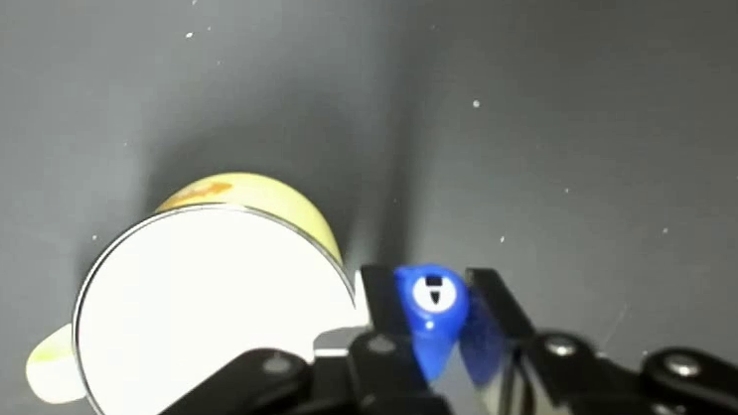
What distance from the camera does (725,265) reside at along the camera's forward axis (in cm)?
34.1

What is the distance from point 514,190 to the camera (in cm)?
32.4

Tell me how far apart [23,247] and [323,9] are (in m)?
0.167

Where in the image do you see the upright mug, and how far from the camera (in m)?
(213,320), 0.220 m

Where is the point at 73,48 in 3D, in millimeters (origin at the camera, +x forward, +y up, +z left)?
(293, 66, 122)

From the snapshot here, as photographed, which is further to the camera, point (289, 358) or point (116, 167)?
point (116, 167)

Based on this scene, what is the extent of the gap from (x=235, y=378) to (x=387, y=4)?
0.719 ft

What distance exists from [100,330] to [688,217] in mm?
253

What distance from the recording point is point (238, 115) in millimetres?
306

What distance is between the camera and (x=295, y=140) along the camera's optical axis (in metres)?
0.311

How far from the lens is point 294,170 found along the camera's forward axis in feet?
1.029

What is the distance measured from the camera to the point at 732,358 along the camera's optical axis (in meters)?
0.351

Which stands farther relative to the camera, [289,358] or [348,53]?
[348,53]

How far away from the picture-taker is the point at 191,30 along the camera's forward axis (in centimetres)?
29.6

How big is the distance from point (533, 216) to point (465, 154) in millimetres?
42

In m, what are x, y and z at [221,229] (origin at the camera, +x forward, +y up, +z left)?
(0.216, -0.007, 0.045)

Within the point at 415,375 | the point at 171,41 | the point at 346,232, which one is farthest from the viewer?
the point at 346,232

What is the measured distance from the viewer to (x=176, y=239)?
0.216m
